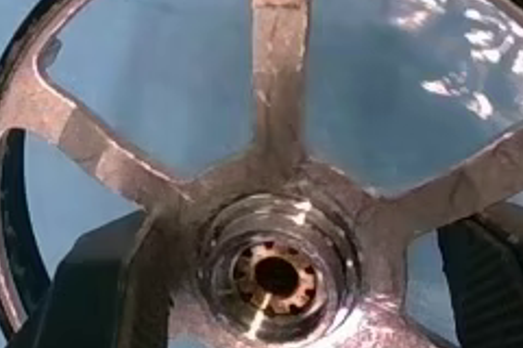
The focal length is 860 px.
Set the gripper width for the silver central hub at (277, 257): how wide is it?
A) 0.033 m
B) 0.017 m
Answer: B
